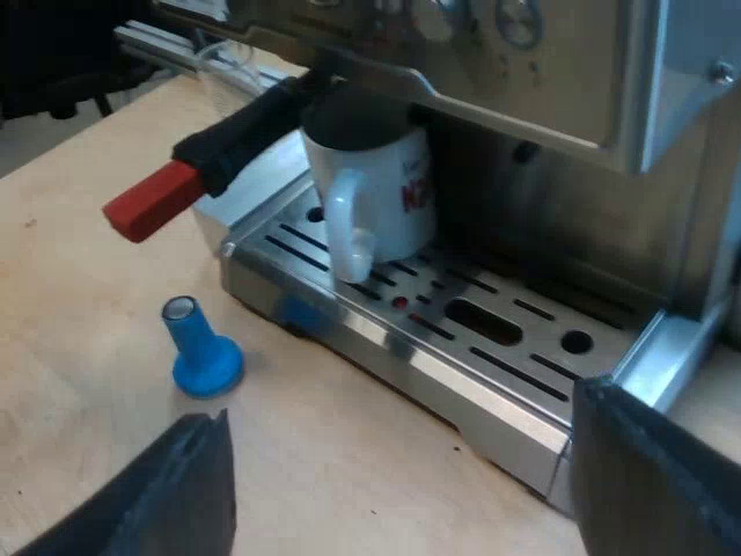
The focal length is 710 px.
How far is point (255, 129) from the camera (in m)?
0.374
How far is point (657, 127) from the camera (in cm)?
24.8
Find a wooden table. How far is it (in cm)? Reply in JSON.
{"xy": [94, 349], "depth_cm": 55.0}
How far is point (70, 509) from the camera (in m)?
0.452
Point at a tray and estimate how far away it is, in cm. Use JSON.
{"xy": [463, 371], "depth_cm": 41.8}
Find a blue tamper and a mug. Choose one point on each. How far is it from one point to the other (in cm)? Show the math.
Blue tamper: at (203, 353), depth ≈ 48.9 cm
Mug: at (371, 187), depth ≈ 44.2 cm
Difference in the image plane ≈ 15.9 cm
Depth difference = 48.9 - 44.2 = 4.7 cm
Straight-line distance = sqrt(difference in the image plane^2 + depth difference^2) = sqrt(15.9^2 + 4.7^2) = 16.6 cm
